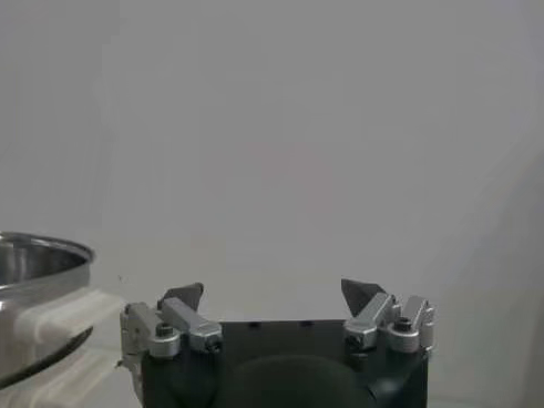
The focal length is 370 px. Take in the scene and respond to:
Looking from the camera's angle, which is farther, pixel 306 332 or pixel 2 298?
pixel 2 298

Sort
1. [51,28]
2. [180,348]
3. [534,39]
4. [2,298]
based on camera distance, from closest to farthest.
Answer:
[180,348] < [2,298] < [534,39] < [51,28]

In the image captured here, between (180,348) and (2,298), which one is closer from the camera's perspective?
(180,348)

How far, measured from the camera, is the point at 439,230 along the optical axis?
58.7 centimetres

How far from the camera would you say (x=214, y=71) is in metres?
0.61

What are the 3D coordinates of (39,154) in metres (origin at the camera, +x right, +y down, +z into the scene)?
(-0.423, -0.090, 0.651)

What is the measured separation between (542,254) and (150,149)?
2.167 feet

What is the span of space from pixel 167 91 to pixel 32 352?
46.7 centimetres

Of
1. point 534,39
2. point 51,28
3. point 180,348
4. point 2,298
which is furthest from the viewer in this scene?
point 51,28

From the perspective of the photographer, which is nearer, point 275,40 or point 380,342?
point 380,342

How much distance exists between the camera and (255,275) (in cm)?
62.1

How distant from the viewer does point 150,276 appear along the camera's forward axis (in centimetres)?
64.2

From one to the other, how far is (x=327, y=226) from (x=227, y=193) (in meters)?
0.18

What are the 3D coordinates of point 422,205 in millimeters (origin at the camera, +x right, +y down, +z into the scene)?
(241, 3, 589)

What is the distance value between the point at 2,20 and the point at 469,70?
805 millimetres

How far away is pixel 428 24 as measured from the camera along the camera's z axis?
0.58m

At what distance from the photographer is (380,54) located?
1.933 feet

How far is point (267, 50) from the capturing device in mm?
606

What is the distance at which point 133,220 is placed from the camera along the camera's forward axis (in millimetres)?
641

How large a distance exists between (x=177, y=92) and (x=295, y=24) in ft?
0.74

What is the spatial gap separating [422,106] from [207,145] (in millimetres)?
355

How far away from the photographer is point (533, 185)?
57.3 cm

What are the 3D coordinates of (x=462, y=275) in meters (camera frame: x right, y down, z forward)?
(0.304, 0.114, 0.585)
